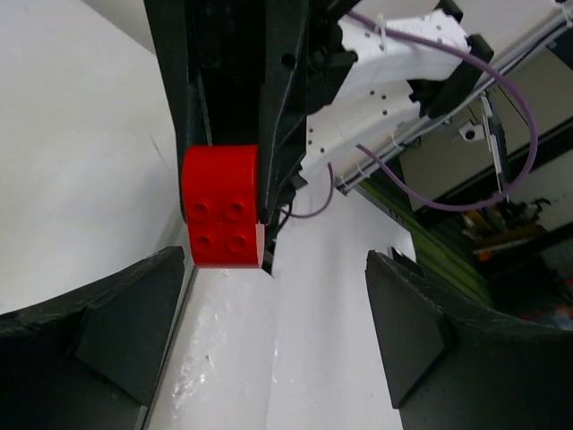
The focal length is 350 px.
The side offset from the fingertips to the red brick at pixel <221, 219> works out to 2.3 centimetres left.
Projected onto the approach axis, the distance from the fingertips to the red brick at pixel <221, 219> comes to 1.5 centimetres.
